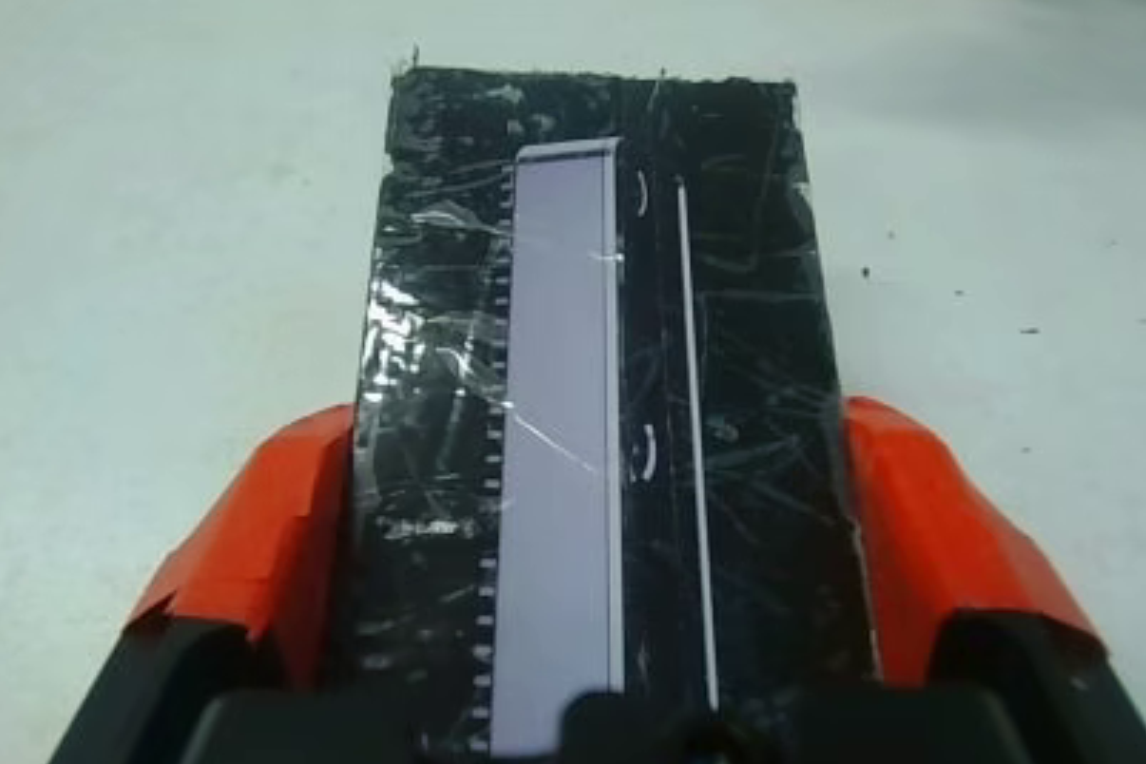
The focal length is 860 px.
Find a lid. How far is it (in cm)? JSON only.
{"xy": [597, 329], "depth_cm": 11.5}
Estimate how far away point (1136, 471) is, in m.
0.139
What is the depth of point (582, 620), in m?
0.096
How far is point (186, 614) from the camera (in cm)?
8.0
